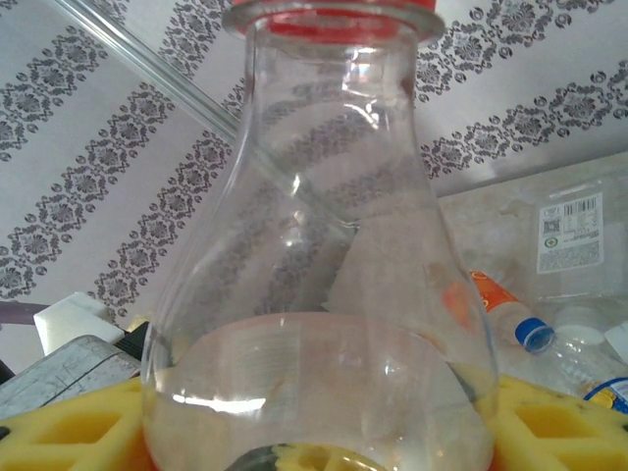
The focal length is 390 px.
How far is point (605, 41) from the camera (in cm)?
37.4
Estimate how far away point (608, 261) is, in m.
0.336
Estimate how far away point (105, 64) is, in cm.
66.3
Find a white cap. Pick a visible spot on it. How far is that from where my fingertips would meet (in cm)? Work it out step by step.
Where the fingertips would meet: at (316, 385), depth ≈ 9.3 cm
White cap: at (581, 323), depth ≈ 33.3 cm
Forward = object depth − fingertip depth = 33.3 − 9.3 = 24.0 cm
Right of the fingertips ≈ 23.3 cm
Down from the fingertips ≈ 3.8 cm
Total distance = √(forward² + right² + down²) = √(24.0² + 23.3² + 3.8²) = 33.7 cm
